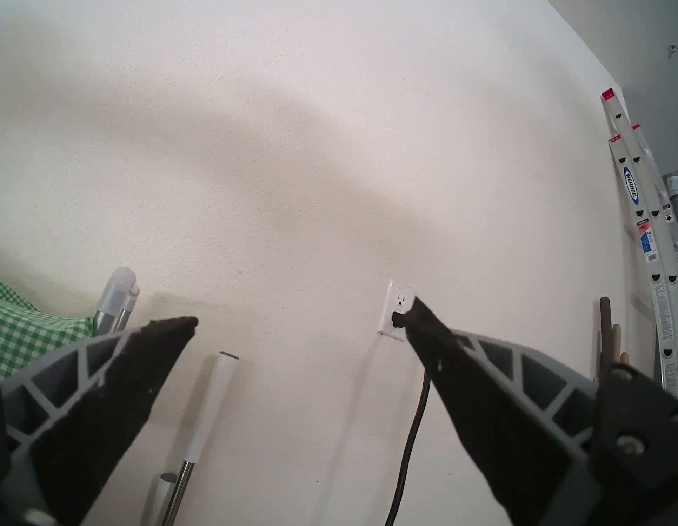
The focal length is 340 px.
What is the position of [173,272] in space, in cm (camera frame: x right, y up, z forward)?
(-25.6, -1.7, 50.6)

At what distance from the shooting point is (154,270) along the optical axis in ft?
1.61

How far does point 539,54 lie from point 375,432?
159.3cm

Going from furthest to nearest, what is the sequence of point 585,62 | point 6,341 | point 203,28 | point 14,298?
point 585,62, point 203,28, point 14,298, point 6,341

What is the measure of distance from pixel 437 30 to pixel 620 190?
3.906 ft

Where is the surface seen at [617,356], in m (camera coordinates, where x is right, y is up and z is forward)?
(0.926, -0.320, 1.063)

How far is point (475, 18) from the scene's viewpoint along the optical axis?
1113 mm

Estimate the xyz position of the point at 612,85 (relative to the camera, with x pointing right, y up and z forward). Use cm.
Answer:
(171.9, 105.2, 183.8)

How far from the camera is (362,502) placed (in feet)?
1.99

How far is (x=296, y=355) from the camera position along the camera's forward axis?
0.59 m

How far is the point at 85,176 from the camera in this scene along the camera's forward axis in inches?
17.94

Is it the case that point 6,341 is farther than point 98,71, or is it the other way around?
point 98,71

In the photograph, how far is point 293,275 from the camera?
0.61 metres

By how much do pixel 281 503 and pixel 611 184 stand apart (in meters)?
1.75

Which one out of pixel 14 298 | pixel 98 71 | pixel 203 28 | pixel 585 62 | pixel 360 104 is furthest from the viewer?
pixel 585 62

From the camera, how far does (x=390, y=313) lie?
2.290 ft

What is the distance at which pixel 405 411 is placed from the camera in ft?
2.24

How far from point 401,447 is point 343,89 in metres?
0.76

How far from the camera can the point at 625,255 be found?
54.00 inches

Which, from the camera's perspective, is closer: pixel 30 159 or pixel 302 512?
pixel 30 159

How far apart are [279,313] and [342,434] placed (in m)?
0.24

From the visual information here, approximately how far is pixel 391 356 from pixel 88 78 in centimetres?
75.0
